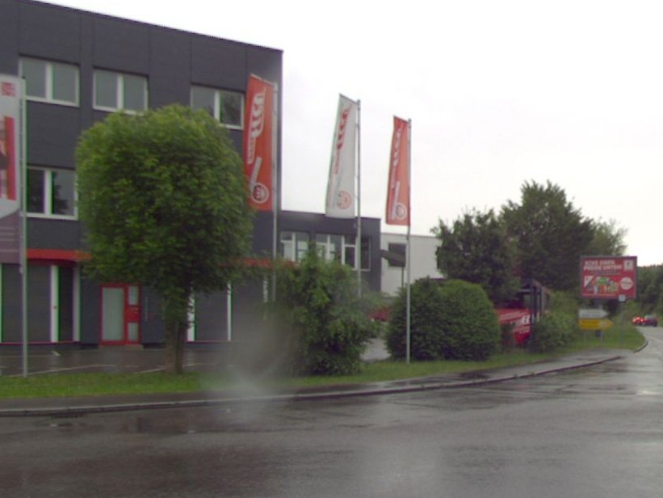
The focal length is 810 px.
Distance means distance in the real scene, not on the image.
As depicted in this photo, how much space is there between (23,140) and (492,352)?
566 inches

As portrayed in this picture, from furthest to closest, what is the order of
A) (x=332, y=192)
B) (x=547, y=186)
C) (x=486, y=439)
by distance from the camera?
1. (x=547, y=186)
2. (x=332, y=192)
3. (x=486, y=439)

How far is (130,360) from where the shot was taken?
28171 mm

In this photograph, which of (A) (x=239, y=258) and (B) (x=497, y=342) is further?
(B) (x=497, y=342)

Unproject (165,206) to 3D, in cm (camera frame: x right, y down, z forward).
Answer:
(-340, -84, 1831)

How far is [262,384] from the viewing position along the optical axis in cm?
1817

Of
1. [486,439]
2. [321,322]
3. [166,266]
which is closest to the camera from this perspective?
[486,439]

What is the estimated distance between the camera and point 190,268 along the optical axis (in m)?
19.0

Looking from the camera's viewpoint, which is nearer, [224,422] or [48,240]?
[224,422]

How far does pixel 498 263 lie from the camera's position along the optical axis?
27.8 meters

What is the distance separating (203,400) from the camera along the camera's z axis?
49.4 ft

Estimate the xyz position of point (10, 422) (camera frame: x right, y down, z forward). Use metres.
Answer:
(-4.75, 2.58, 13.18)

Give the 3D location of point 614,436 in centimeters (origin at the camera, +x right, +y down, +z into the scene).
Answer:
(355, 229, 960)

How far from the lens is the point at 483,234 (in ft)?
91.5

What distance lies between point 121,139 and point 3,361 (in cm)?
1463

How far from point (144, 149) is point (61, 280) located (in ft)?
47.3

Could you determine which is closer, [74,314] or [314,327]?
[314,327]

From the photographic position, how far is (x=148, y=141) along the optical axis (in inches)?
732

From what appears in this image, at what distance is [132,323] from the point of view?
32697 millimetres

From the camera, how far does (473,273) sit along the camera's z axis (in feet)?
90.6

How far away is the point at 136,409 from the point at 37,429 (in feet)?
6.52

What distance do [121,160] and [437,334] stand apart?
10812 millimetres

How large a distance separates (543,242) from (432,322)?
105 feet
